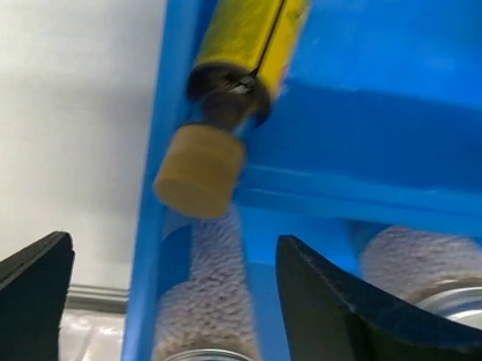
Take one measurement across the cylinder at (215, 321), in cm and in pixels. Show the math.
Real size ≈ 5.2 cm
Edges: (156, 331), (252, 315)
Size in the image = √((252 - 156)² + (331 - 315)²) = 97 px
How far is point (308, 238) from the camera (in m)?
0.36
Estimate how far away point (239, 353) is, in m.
0.22
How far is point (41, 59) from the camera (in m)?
0.28
